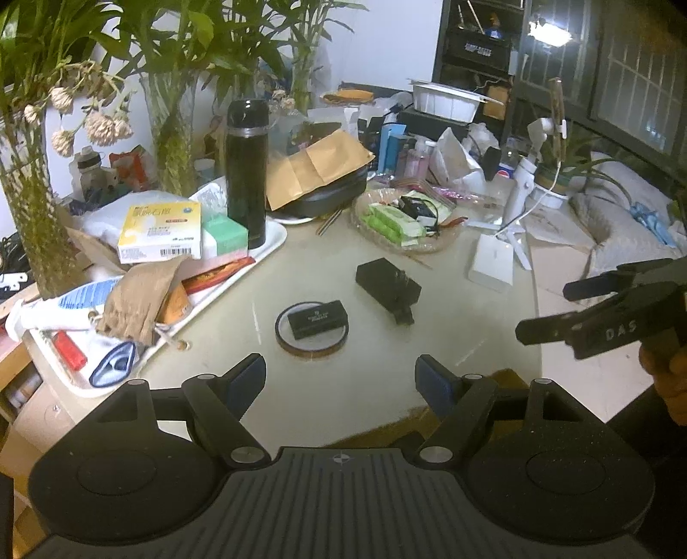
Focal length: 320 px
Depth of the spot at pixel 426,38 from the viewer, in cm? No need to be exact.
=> 107 centimeters
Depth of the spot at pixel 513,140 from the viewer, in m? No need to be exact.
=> 1.12 meters
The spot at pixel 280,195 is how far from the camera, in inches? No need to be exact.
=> 21 inches
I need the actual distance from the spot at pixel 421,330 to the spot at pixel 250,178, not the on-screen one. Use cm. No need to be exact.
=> 33 centimeters
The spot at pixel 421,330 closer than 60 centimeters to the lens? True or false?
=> True
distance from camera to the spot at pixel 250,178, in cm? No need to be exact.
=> 45 centimeters
